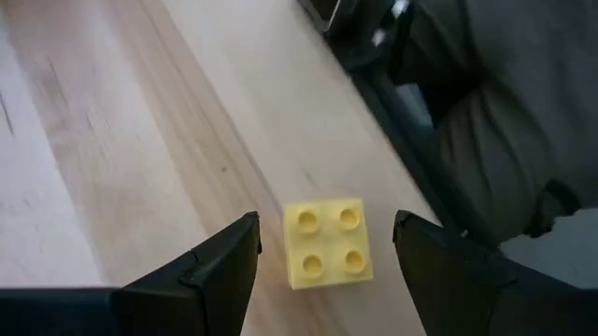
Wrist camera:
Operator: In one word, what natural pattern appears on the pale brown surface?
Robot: grain
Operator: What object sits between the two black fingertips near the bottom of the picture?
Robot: a yellow toy brick
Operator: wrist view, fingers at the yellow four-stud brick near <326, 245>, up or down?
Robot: Down.
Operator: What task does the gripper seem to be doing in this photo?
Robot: picking up a toy brick
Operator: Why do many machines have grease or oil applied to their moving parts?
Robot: Lubrication reduces friction and wear between the parts.
